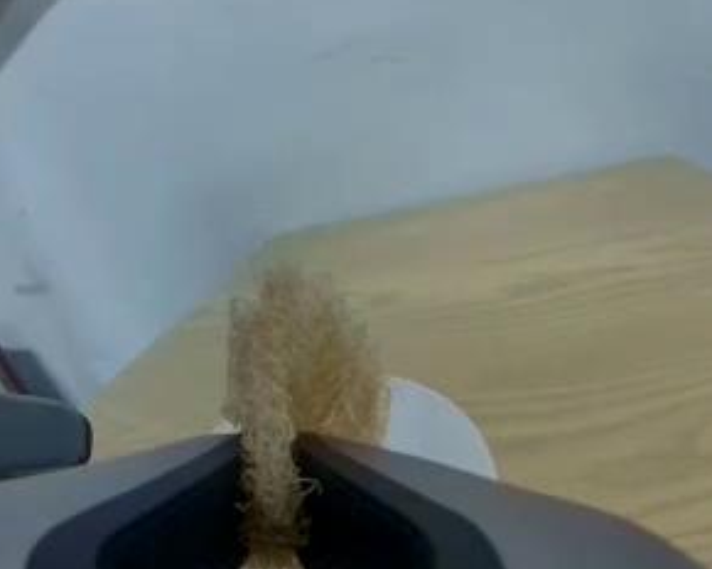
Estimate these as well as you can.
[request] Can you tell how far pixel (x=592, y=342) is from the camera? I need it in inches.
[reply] 7.9
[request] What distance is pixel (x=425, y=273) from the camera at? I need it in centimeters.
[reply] 32.9
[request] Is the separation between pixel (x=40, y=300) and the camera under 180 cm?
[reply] Yes.
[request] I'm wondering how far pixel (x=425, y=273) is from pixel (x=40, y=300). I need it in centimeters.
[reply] 111.6
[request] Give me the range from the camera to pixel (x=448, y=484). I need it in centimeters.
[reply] 7.8
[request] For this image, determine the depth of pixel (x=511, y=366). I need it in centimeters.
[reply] 20.7
